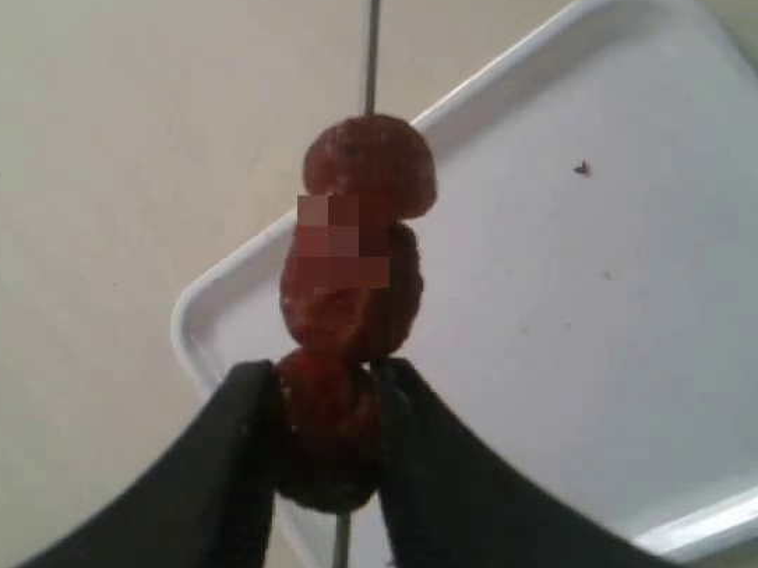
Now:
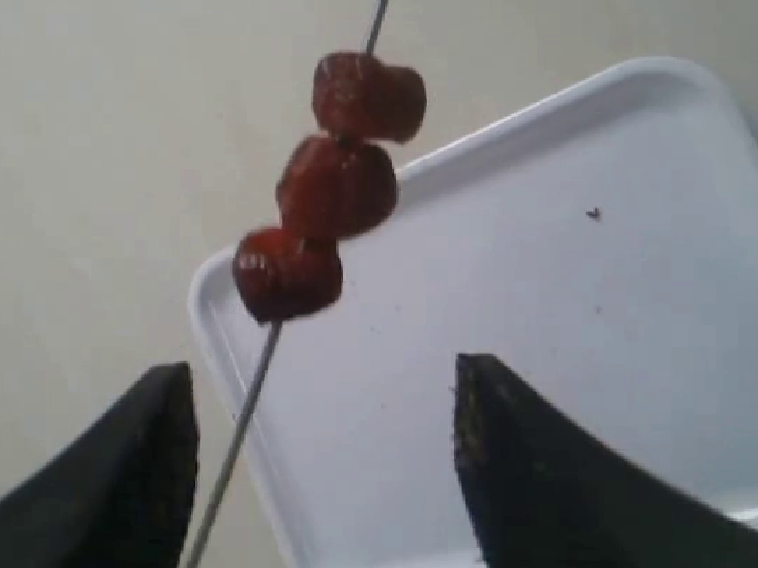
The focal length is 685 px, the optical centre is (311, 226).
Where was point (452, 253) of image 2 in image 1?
[439, 237]
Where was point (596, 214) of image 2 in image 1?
[585, 169]
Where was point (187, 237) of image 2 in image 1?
[158, 271]
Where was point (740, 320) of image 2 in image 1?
out of view
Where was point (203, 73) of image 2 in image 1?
[142, 94]
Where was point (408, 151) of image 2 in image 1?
hidden
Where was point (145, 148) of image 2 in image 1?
[98, 184]
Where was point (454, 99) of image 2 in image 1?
[410, 72]
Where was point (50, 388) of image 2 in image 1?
[47, 455]
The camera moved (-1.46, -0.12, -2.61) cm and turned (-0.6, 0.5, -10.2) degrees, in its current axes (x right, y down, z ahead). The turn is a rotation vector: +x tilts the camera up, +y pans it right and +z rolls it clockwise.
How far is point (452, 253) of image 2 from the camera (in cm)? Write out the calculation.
Match in image 1: (439, 237)
Lens distortion: small
Without the rotation = (439, 237) rotated by (0.6, -0.5, 10.2) degrees = (429, 252)
Parallax in x = 429 - 452 = -23 px
Pixels from centre = 429 - 311 = 118 px
Depth = (focal length * move right - pixels from centre * move ahead) / parallax = (685 * (-1.46) - 118 * (-2.61)) / (-23) = (-1000.1 - (-307.98)) / (-23) = -692.12 / (-23) = 30.1 cm
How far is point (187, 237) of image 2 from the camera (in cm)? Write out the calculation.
Match in image 1: (158, 271)
Lens distortion: small
Without the rotation = (158, 271) rotated by (0.6, -0.5, 10.2) degrees = (147, 236)
Parallax in x = 147 - 187 = -40 px
Pixels from centre = 147 - 311 = -164 px
Depth = (focal length * move right - pixels from centre * move ahead) / parallax = (685 * (-1.46) - (-164) * (-2.61)) / (-40) = (-1000.1 - 428.04) / (-40) = -1428.14 / (-40) = 35.7 cm
